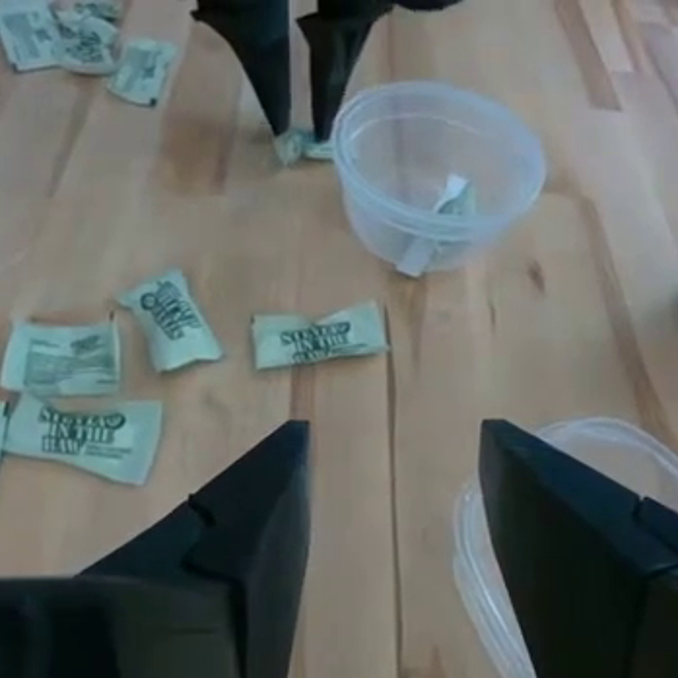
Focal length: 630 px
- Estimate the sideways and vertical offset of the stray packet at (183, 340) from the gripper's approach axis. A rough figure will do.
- Aligning the claw with the stray packet at (183, 340) in the tool frame takes 8 cm to the left and 4 cm down.
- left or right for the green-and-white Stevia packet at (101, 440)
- My answer: left.
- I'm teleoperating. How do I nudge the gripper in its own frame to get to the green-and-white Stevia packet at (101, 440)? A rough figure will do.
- The gripper should go 11 cm to the left, 7 cm down and 13 cm forward.
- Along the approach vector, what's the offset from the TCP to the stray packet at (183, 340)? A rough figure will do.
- It's 17 cm.
